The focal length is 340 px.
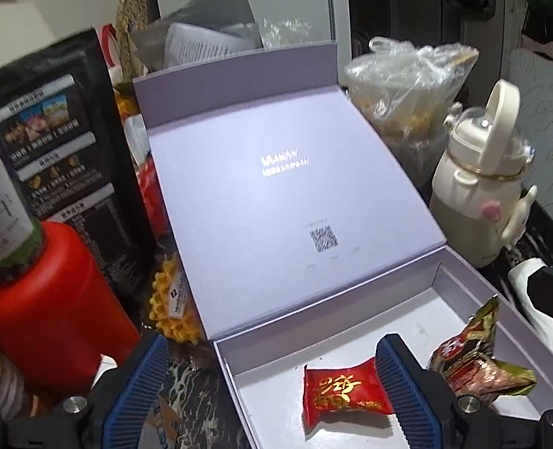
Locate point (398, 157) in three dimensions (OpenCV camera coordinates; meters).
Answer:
(0.153, -0.086, 0.396)

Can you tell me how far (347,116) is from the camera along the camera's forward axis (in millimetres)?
342

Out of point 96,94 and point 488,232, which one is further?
point 488,232

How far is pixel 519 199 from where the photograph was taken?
26.7 cm

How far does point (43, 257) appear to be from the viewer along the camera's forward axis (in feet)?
0.551

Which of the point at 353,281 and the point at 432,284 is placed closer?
the point at 353,281

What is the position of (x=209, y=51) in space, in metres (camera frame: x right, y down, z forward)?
(-0.086, -0.229, 0.393)

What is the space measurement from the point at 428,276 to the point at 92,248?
30.9cm

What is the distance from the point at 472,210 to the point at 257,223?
0.197 m

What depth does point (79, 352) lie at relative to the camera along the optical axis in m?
0.179

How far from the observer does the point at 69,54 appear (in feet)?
0.686

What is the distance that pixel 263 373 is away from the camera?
0.255 m

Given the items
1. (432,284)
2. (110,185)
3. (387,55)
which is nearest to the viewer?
(110,185)

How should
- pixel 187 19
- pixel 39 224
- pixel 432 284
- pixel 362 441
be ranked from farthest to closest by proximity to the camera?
pixel 187 19 → pixel 432 284 → pixel 362 441 → pixel 39 224

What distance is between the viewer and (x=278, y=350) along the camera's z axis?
10.13 inches

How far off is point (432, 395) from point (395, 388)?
18mm

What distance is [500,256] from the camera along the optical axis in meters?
0.334

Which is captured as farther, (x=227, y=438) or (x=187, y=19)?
(x=187, y=19)

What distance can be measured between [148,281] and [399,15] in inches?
147.55

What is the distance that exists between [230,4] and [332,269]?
386 mm

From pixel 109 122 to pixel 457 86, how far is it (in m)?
0.389

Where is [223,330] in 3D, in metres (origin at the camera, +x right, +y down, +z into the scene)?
(-0.037, 0.075, 0.228)

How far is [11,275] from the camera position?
14.8 cm
